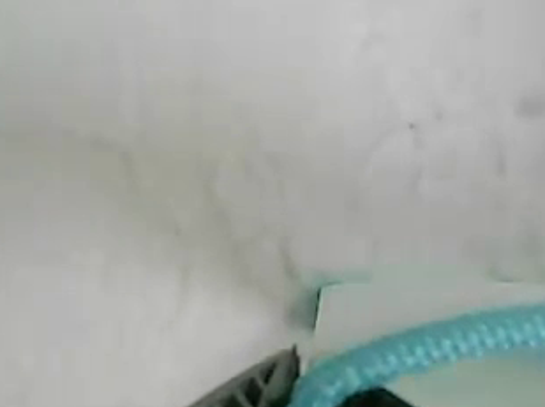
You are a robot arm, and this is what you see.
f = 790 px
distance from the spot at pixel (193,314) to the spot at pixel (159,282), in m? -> 0.017 meters
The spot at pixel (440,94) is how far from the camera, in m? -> 0.298 meters
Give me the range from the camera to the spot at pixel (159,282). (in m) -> 0.296 meters
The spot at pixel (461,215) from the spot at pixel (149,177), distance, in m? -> 0.117 meters
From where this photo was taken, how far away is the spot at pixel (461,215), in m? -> 0.292 meters
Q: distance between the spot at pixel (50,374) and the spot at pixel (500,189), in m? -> 0.178 meters
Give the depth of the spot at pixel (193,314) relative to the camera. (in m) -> 0.294 meters
